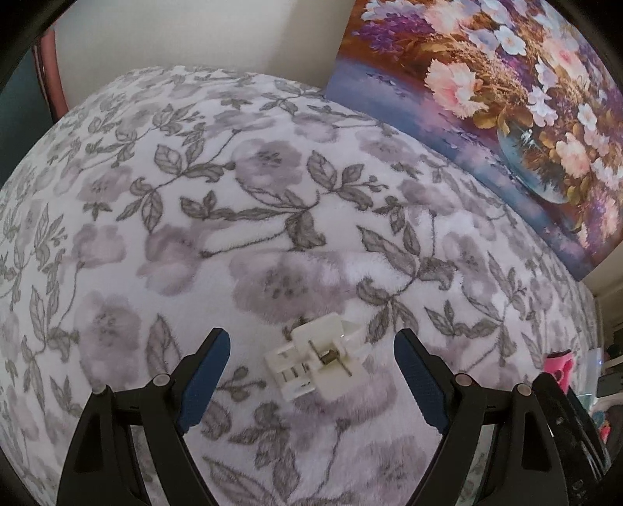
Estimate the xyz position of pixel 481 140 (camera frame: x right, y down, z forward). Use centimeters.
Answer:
(22.3, -16.6, 21.9)

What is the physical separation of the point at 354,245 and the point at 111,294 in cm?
18.1

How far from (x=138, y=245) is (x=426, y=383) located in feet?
0.63

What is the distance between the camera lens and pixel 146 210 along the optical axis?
0.15 metres

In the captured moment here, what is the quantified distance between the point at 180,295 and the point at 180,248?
35 millimetres

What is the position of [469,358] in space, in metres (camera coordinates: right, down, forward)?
(0.128, 0.073, 0.151)

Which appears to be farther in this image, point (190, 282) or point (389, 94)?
point (389, 94)

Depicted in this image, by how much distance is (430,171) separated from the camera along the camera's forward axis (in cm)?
23.6

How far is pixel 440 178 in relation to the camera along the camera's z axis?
0.771 feet

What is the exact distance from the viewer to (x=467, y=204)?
0.23 metres

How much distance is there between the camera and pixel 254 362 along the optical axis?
129 mm

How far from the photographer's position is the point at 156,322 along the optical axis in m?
0.12

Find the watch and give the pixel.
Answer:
(559,366)

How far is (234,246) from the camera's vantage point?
0.15m

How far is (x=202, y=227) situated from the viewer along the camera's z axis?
15.8 centimetres

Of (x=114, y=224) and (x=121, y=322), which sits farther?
(x=114, y=224)

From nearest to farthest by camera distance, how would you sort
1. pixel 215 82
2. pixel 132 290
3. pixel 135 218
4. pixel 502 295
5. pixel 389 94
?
pixel 132 290
pixel 135 218
pixel 502 295
pixel 389 94
pixel 215 82

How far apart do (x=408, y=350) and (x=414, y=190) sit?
177 mm

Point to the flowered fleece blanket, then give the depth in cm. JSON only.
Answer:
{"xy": [273, 218], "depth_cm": 17.0}
